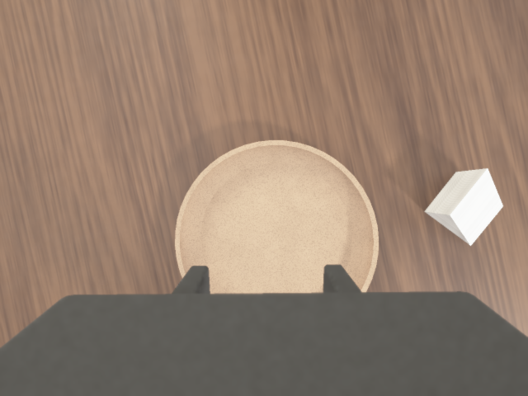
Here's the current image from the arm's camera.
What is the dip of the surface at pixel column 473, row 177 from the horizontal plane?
89°
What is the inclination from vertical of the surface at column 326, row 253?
90°
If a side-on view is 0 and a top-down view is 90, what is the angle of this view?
86°
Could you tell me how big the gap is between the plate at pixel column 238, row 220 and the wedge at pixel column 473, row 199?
5.9 centimetres
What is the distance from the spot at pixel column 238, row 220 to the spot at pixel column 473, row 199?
22.9 centimetres
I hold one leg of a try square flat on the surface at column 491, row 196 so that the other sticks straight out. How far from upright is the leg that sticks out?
38°
